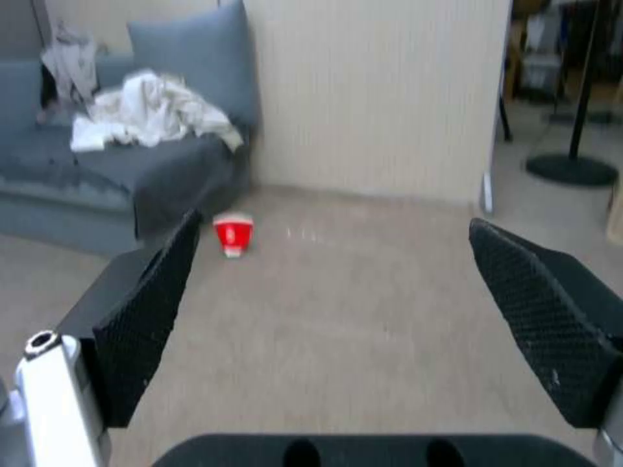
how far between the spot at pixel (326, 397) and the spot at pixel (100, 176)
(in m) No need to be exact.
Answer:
~0.94m
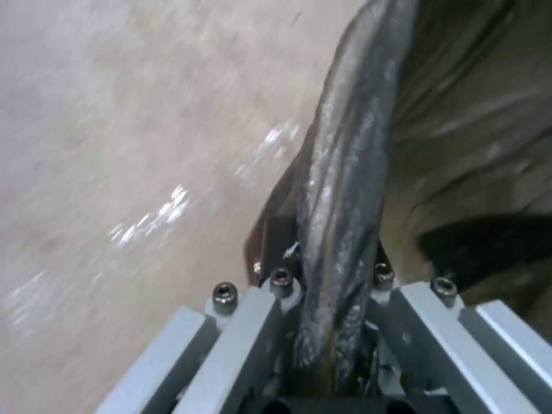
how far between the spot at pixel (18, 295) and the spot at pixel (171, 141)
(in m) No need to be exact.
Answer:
~0.21m
